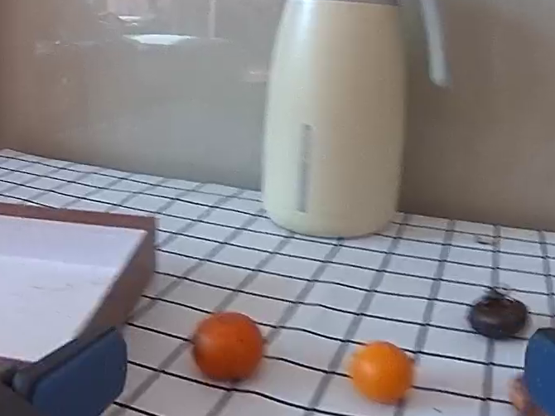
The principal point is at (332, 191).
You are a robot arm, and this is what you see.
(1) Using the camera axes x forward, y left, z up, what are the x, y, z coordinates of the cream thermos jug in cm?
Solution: (55.3, -0.3, 1.3)
